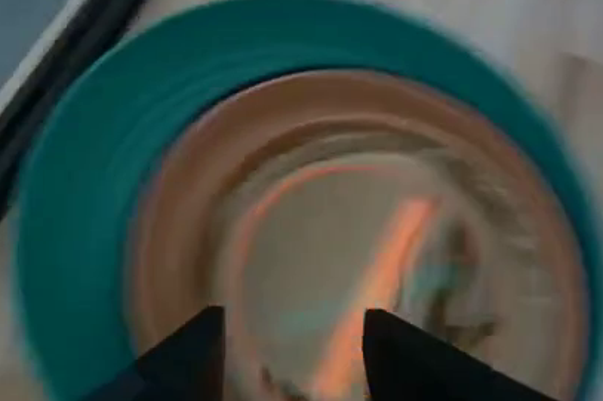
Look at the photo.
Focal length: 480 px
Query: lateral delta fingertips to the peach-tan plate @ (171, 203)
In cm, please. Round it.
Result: 4 cm left
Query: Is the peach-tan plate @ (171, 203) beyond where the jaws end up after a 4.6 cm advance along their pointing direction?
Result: Yes
